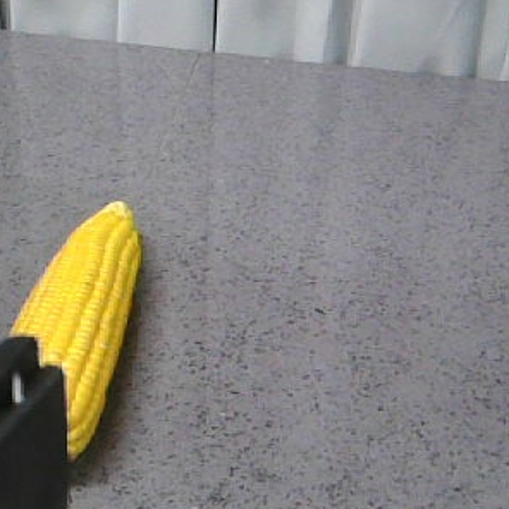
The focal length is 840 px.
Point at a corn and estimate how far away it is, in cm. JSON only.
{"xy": [78, 306], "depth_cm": 38.4}
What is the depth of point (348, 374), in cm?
43.0
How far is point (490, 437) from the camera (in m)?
0.403
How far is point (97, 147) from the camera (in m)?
0.613
